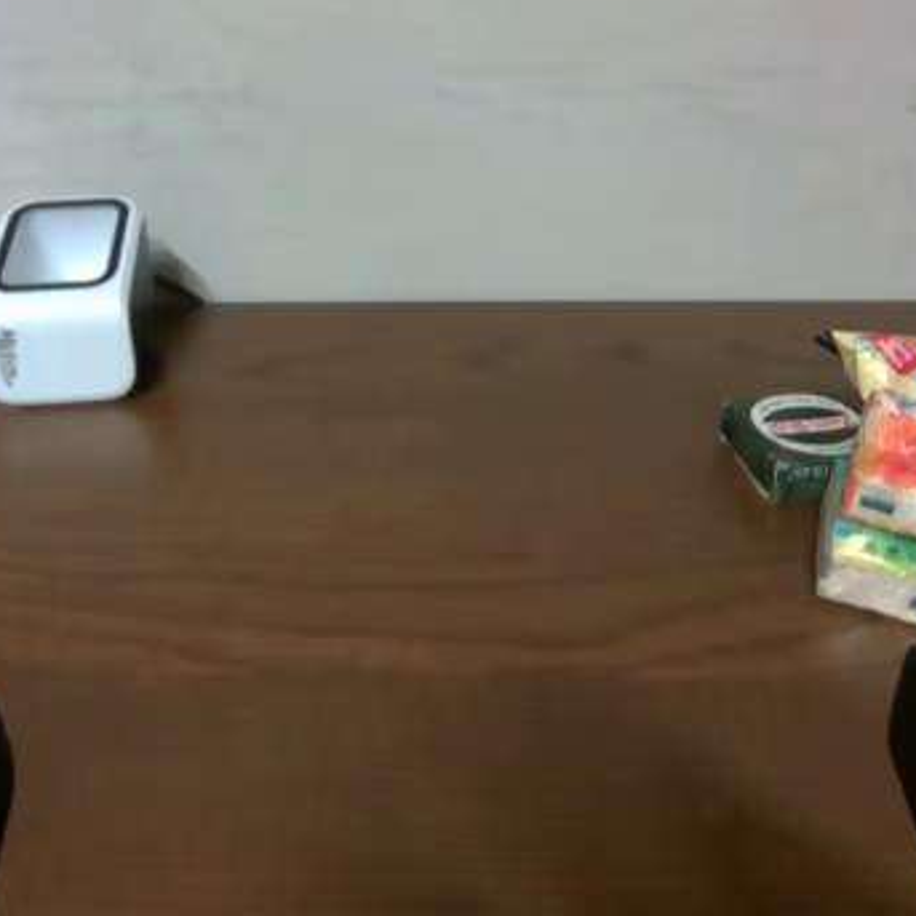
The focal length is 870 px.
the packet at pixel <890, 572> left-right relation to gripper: right
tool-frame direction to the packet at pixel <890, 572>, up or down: down
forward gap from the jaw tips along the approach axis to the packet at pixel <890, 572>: 0.21 m
